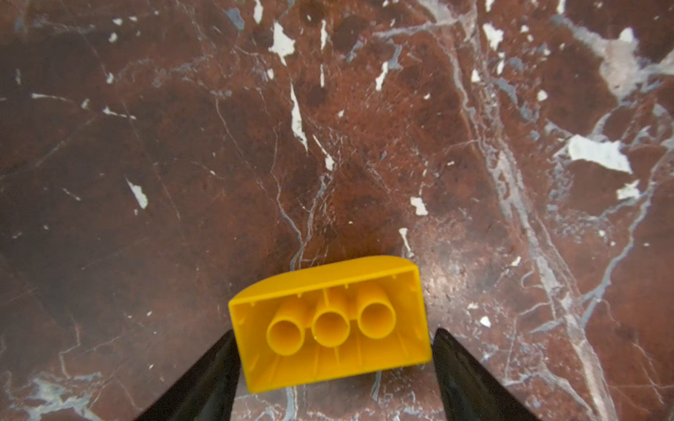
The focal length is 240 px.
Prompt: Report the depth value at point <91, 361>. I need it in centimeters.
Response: Somewhere near 10.7 centimeters.

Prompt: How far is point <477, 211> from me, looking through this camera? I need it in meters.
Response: It's about 0.097 meters away.

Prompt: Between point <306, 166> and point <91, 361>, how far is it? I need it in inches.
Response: Just about 5.1 inches.

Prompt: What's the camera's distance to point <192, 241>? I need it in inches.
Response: Roughly 4.0 inches from the viewpoint.

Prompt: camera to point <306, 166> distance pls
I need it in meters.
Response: Point <306, 166> sits about 0.097 meters away.

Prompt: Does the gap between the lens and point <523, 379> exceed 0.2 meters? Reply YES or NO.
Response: NO

